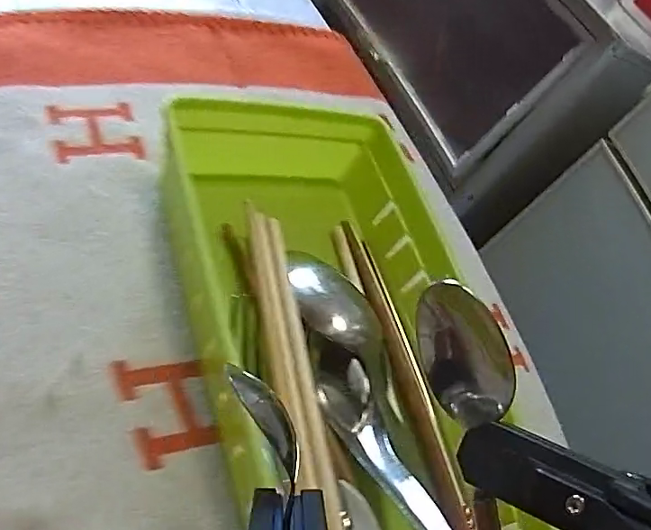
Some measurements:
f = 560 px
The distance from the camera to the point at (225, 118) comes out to 24.7 cm.
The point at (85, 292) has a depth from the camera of 21.1 cm.
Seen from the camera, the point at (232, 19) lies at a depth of 35.9 cm.
